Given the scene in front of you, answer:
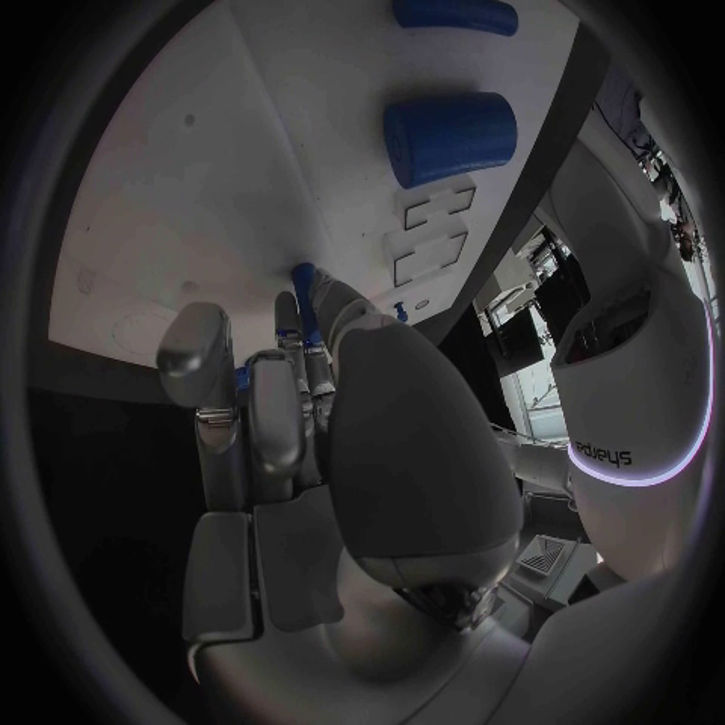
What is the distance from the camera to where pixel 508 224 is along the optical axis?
17.9 cm

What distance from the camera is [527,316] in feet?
4.009

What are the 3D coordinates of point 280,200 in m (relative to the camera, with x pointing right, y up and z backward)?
(-0.036, 0.061, -0.080)

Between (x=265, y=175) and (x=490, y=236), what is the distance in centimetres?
23.8

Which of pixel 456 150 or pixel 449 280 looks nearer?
pixel 456 150

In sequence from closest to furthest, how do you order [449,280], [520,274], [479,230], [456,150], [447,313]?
[456,150]
[479,230]
[449,280]
[447,313]
[520,274]

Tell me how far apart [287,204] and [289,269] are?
0.042 metres

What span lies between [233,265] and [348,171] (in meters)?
0.076

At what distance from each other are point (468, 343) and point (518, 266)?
2.215 feet

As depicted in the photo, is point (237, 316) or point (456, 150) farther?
point (237, 316)

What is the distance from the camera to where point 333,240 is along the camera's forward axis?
5.20 inches

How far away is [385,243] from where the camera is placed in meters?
0.149

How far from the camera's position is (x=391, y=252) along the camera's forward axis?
0.144 meters

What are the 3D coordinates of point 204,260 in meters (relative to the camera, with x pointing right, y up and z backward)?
(-0.082, 0.043, -0.085)

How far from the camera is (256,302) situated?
0.448ft

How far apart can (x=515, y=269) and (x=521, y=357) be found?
557 millimetres

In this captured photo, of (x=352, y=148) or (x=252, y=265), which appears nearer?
(x=352, y=148)

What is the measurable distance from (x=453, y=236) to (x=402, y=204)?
0.055m

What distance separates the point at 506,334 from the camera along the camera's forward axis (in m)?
1.427

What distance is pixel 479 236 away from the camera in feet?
0.600

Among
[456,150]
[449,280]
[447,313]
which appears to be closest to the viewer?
[456,150]

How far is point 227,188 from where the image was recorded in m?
0.063

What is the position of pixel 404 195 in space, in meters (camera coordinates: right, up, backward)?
(0.030, 0.085, -0.112)
